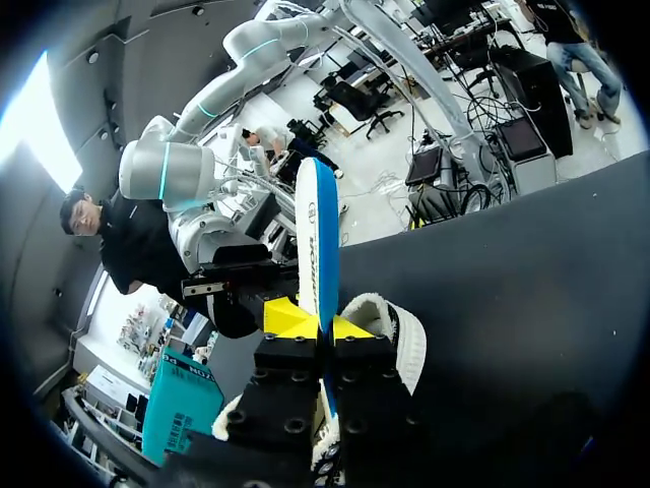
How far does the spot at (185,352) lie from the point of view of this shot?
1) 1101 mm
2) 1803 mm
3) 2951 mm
3) 2951 mm

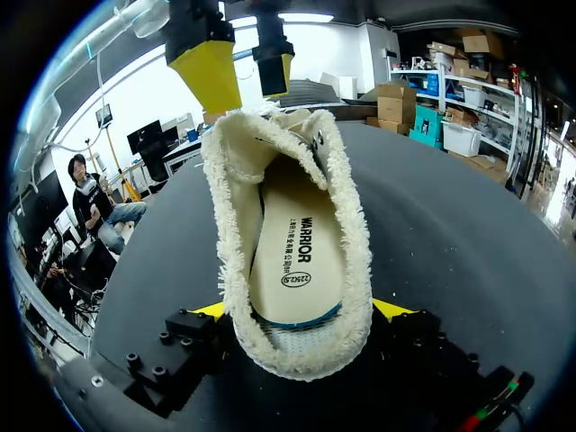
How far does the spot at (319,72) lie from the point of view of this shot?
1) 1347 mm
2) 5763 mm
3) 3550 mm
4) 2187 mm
4) 2187 mm

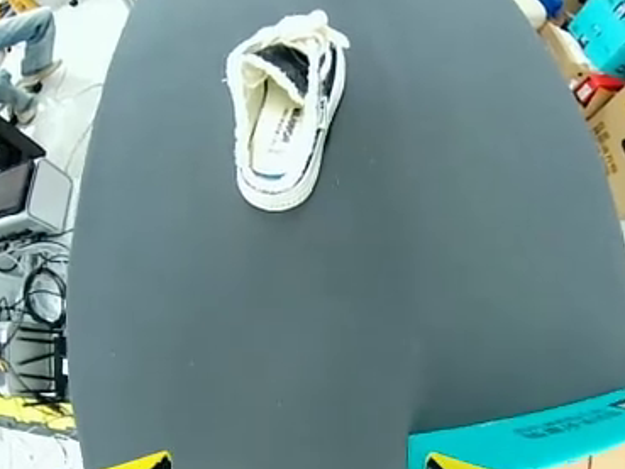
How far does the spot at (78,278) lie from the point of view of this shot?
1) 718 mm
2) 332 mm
2) 332 mm

